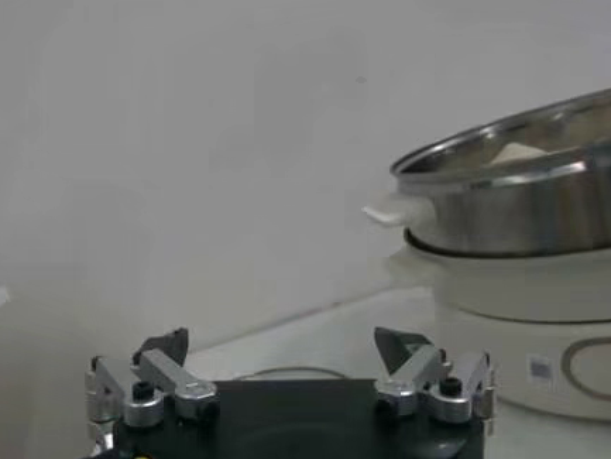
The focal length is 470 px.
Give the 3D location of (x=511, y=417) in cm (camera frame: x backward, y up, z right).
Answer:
(-41.3, -16.0, 17.4)

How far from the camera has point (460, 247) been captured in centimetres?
39.7

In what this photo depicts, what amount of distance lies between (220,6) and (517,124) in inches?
16.76

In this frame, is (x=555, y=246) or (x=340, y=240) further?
(x=340, y=240)

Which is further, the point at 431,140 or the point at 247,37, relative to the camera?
the point at 431,140

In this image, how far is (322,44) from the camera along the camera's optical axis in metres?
0.681

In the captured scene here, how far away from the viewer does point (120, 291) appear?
2.342 feet

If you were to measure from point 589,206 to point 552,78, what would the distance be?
495 millimetres

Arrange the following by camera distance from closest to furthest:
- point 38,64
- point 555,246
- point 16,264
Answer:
point 555,246, point 38,64, point 16,264

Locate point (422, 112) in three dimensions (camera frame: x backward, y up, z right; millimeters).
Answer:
(-720, 177, 174)

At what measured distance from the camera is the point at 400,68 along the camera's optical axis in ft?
2.304

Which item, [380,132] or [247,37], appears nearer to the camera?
[247,37]

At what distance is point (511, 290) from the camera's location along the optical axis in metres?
0.376

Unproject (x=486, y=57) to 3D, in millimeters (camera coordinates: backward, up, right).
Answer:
(-715, 256, 266)

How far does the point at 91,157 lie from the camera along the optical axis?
0.669 m

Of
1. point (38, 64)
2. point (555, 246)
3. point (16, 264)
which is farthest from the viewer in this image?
point (16, 264)

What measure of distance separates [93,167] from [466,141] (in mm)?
519

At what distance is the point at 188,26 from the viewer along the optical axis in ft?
2.137

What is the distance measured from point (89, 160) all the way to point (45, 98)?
0.355ft

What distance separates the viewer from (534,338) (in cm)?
37.8

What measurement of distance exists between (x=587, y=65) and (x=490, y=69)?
14.9 cm

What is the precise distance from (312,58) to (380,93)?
0.374 feet

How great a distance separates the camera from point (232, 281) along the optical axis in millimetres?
733
